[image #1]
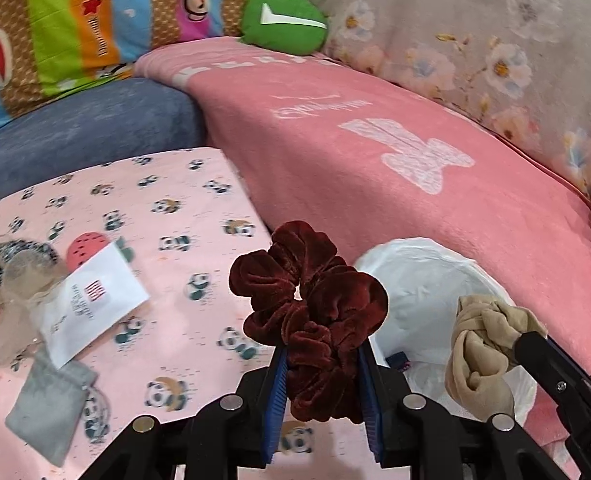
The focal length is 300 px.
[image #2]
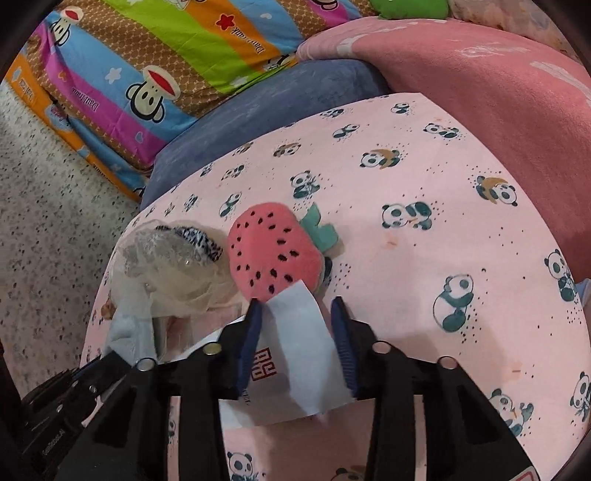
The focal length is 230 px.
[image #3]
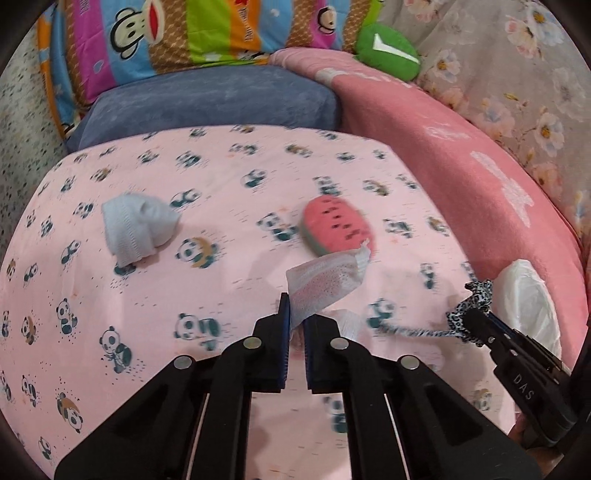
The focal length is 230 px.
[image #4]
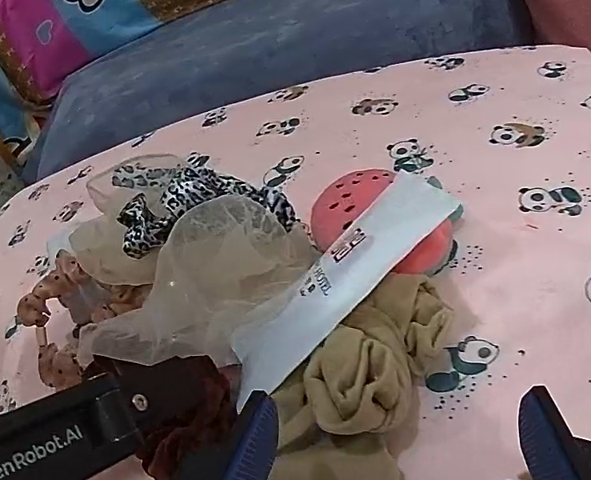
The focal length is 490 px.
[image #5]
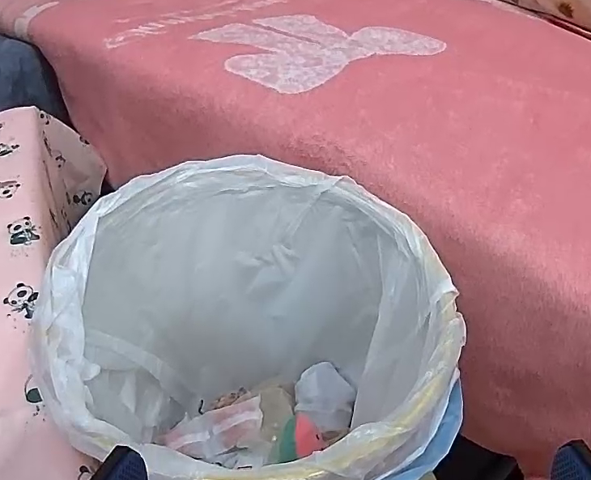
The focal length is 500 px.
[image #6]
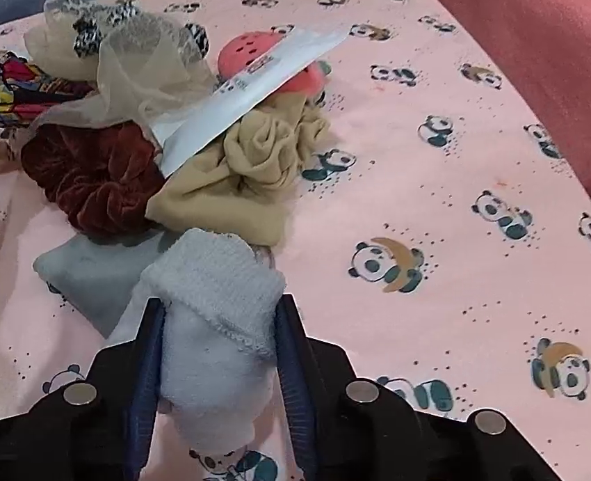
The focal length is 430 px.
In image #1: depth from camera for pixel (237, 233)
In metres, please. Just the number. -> 0.338
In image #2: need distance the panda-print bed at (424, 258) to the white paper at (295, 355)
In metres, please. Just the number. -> 0.089
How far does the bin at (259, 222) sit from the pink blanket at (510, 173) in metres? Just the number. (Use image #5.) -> 0.201
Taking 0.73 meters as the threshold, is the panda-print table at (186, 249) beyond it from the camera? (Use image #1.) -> no
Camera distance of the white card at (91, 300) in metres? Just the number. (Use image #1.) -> 0.211
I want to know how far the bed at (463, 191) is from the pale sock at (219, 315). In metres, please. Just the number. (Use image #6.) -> 0.176
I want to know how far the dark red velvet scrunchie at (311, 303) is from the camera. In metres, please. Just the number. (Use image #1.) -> 0.114
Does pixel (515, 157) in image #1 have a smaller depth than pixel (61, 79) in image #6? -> no
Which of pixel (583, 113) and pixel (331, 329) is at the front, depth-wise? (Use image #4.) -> pixel (331, 329)
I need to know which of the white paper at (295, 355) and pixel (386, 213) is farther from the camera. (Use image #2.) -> pixel (386, 213)
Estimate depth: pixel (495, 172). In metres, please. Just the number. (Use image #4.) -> 0.272
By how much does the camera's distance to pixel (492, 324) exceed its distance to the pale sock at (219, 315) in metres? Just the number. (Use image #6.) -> 0.077
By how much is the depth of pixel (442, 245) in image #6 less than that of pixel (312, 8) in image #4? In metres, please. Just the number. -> 0.486
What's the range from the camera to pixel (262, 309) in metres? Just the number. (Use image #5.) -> 0.451
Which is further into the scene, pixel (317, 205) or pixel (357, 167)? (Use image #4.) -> pixel (357, 167)
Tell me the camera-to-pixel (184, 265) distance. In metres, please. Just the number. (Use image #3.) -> 0.174
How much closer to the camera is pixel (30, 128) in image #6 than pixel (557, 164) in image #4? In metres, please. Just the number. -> 0.066
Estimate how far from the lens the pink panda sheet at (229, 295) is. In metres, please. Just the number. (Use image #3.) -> 0.168
